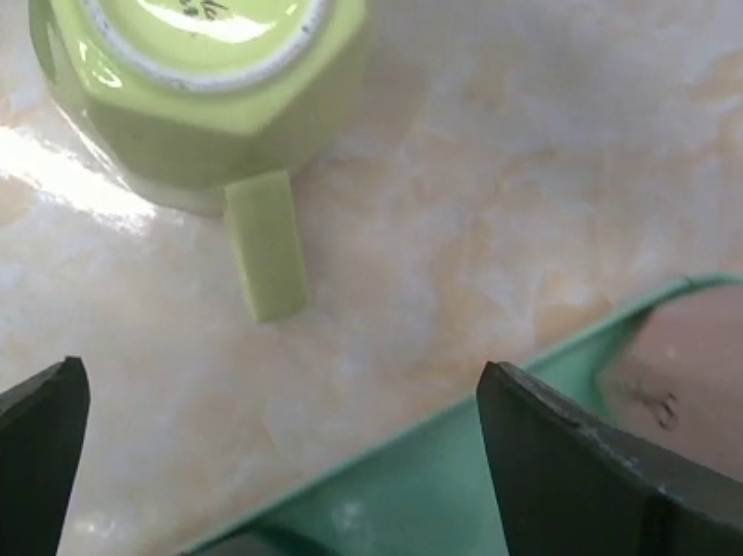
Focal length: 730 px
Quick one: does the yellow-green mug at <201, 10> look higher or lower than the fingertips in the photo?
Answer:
The yellow-green mug at <201, 10> is higher in the photo.
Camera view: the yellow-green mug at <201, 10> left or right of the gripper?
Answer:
Left, no doubt.
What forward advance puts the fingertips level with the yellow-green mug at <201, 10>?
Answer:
Approx. 4 centimeters.
